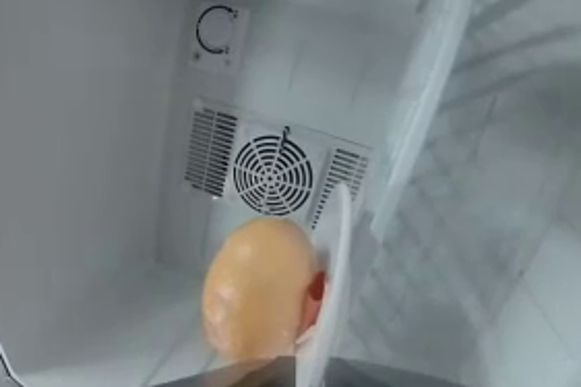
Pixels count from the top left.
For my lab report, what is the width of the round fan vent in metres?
0.081 meters
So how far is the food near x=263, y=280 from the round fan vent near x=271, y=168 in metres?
0.168 meters
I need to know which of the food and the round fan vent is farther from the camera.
the round fan vent
